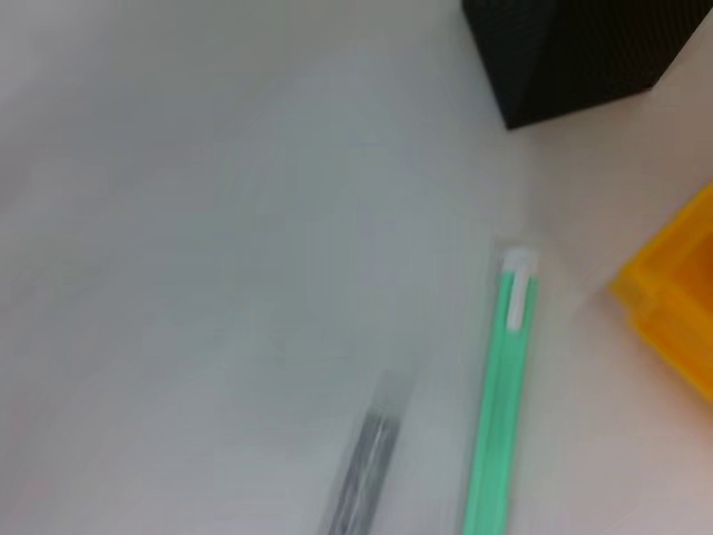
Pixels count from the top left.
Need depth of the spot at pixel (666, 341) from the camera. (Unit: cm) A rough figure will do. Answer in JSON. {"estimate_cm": 26}
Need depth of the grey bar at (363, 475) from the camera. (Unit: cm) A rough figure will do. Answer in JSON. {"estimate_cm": 27}
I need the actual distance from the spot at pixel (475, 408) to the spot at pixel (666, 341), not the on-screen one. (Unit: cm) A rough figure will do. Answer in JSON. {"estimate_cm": 8}
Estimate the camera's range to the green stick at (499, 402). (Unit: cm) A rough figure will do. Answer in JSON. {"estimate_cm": 28}
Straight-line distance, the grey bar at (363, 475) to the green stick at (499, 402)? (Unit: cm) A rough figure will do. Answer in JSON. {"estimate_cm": 6}
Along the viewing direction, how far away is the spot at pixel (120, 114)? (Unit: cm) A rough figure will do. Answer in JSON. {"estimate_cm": 32}
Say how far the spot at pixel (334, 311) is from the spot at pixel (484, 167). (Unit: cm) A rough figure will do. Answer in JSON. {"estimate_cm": 10}
